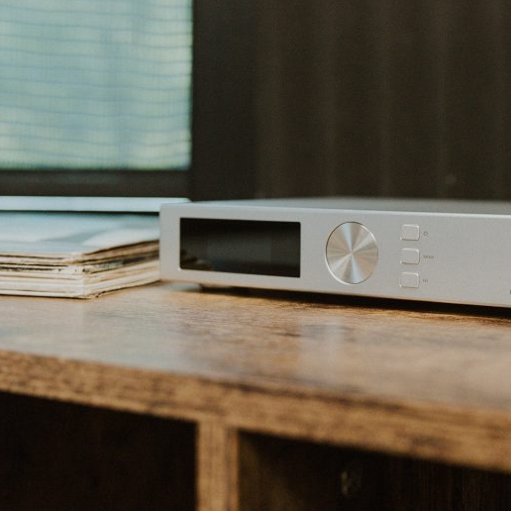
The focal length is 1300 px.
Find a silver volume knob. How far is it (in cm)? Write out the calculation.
Position in the image: (352, 253)
Edge pixels: (350, 221), (353, 284)
Size in the image = sqrt((353 - 350)^2 + (284 - 221)^2) = 63 px
Physical size ≈ 3.2 cm
Depth = focal length * physical size / size in the image = 1300 * 3.2 / 63 = 66.0 cm
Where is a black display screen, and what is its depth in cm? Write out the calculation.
Position in the image: (242, 247)
Edge pixels: (180, 243), (301, 250)
Size in the image = sqrt((301 - 180)^2 + (250 - 243)^2) = 121 px
Physical size ≈ 6.5 cm
Depth = focal length * physical size / size in the image = 1300 * 6.5 / 121 = 69.8 cm
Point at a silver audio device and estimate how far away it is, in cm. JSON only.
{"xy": [438, 250], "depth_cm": 63.7}
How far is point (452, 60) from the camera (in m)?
0.96
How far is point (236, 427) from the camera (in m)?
0.51
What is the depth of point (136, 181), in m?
1.04
